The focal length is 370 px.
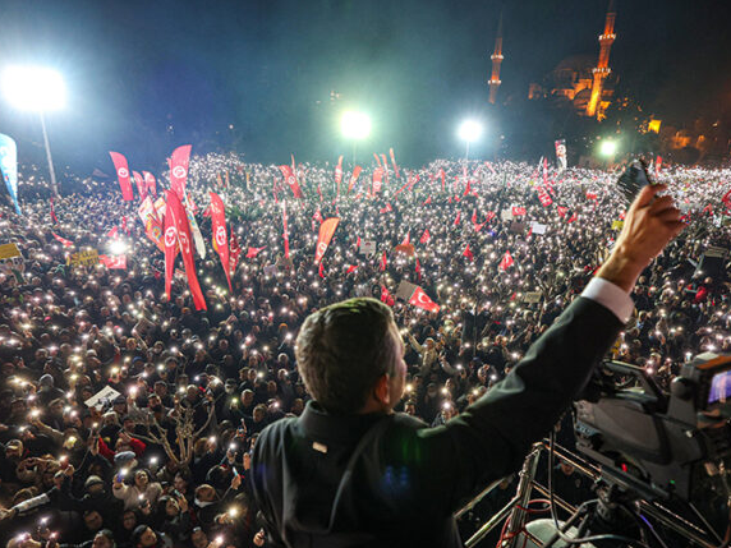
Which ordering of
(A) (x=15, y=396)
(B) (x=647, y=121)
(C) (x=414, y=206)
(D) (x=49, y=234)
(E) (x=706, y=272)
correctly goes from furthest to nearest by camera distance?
1. (B) (x=647, y=121)
2. (C) (x=414, y=206)
3. (D) (x=49, y=234)
4. (E) (x=706, y=272)
5. (A) (x=15, y=396)

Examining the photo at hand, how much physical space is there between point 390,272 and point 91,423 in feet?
34.7

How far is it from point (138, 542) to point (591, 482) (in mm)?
6877

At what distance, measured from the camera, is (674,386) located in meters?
1.41

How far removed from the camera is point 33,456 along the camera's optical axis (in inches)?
238

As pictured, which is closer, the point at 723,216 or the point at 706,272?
the point at 706,272

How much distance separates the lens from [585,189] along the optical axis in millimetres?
32343

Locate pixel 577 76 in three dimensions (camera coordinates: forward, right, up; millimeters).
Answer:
(75718, 43497, 40221)

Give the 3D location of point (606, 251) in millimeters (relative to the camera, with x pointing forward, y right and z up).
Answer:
(13459, 9082, 827)

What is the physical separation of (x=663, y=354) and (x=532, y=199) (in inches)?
993

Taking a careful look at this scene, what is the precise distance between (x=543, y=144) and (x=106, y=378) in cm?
6924

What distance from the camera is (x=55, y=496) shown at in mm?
5085

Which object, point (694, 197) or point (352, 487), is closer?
point (352, 487)

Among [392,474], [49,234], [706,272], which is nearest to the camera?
[392,474]

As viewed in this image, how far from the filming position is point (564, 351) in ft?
3.68

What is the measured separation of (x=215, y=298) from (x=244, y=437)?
6.97 m

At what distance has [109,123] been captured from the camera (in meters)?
47.9

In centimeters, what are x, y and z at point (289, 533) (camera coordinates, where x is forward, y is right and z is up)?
(134, -28, -98)

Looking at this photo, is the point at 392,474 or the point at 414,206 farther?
the point at 414,206

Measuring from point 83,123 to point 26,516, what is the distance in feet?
178

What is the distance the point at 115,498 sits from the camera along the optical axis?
512cm

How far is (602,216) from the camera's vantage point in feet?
75.2

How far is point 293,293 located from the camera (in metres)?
13.0
